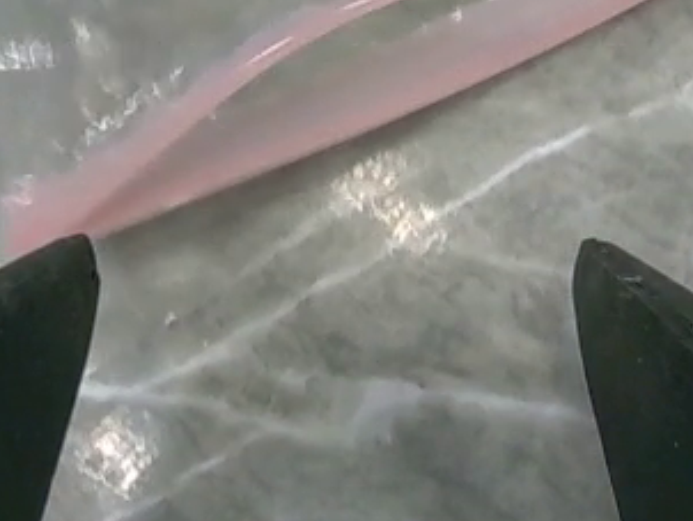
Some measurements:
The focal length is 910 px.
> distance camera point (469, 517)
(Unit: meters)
Close to 0.191 m.
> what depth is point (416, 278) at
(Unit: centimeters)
Depth: 19.5 cm.
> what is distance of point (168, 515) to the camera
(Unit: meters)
0.194 m.
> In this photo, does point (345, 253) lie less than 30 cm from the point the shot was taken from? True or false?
True.
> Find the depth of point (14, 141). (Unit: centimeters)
I'd estimate 20.1 cm.
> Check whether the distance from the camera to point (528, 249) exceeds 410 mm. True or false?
False.
